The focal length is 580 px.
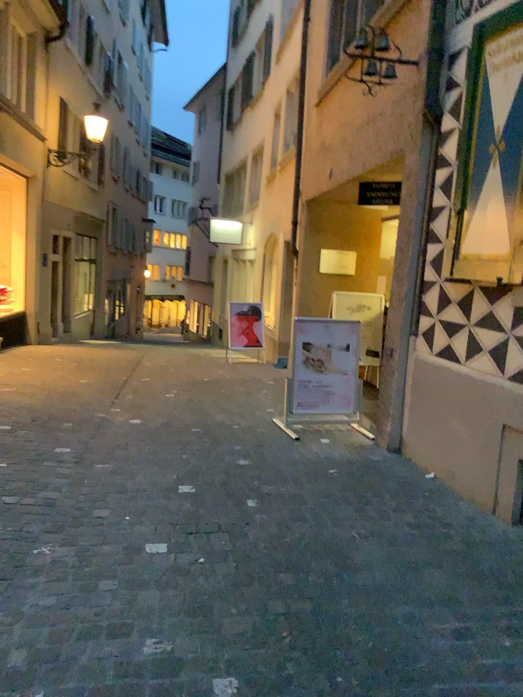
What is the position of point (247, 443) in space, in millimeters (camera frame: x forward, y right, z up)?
(4719, -103, -842)

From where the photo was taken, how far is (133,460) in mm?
4070

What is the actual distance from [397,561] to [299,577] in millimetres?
523

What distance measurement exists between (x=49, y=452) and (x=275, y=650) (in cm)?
259

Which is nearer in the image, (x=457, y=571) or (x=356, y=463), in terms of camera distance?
(x=457, y=571)

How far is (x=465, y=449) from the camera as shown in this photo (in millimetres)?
3705

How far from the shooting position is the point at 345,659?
204 centimetres

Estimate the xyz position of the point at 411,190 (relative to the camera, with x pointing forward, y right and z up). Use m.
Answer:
(4.42, 1.15, 1.15)

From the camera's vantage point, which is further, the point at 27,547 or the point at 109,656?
the point at 27,547

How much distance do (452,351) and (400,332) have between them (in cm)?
69

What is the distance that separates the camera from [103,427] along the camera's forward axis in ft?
15.9

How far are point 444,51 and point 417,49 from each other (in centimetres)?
42

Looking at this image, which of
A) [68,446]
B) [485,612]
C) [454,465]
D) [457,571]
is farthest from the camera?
[68,446]

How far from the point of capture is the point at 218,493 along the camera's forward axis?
3549mm

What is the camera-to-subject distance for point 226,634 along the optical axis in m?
2.12

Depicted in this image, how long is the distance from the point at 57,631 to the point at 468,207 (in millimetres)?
3292

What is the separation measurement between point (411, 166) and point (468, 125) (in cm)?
69

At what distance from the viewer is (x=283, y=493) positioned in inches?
142

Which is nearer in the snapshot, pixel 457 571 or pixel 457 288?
pixel 457 571

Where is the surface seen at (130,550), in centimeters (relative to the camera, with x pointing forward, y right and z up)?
(273, -61, -99)

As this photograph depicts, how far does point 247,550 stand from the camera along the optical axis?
2.78m

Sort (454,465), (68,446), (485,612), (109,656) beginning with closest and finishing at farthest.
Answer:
(109,656) < (485,612) < (454,465) < (68,446)

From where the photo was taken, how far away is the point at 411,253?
4383mm
